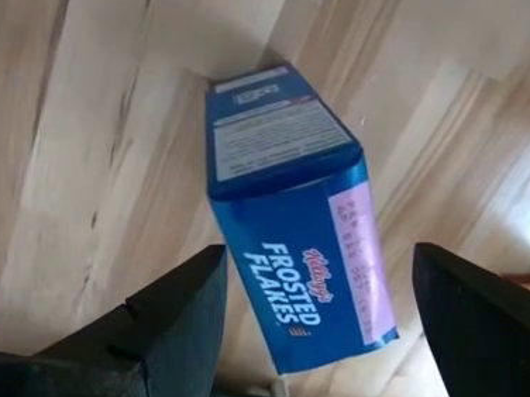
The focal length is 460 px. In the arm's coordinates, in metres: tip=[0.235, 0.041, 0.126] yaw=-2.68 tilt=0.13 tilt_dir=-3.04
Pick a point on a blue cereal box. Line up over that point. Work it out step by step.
Blue cereal box: at (288, 169)
Going straight down, the gripper lands at: (315, 232)
Gap right in the image ≈ -0.007 m
Gap up in the image ≈ 0.016 m
Image right, in the arm's axes = (cos(yaw), sin(yaw)) = (cos(-2.68), sin(-2.68)) = (-0.895, -0.445)
Image up, in the arm's axes = (-sin(yaw), cos(yaw)) = (0.445, -0.895)
Move = gap right × image right + gap up × image up = -0.007 × (-0.895, -0.445) + 0.016 × (0.445, -0.895) = (0.013, -0.011) m
Target = tip + move = (0.235, 0.041) + (0.013, -0.011) = (0.248, 0.030) m
Distance to move = √(0.013² + (-0.011)²) = 0.017 m
Lined up already (within 0.02 m)? 0.017 < 0.02, so yes
